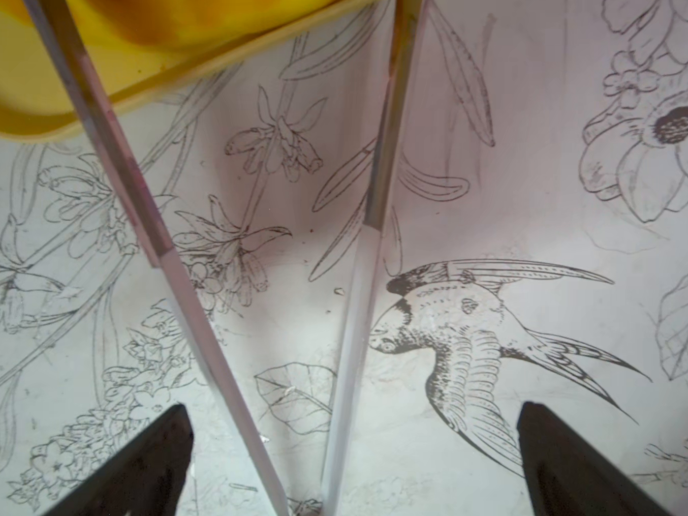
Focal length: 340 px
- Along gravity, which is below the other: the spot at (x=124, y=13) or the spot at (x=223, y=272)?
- The spot at (x=223, y=272)
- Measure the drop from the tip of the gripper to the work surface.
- 0.06 m
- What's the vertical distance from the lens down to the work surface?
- 0.15 m
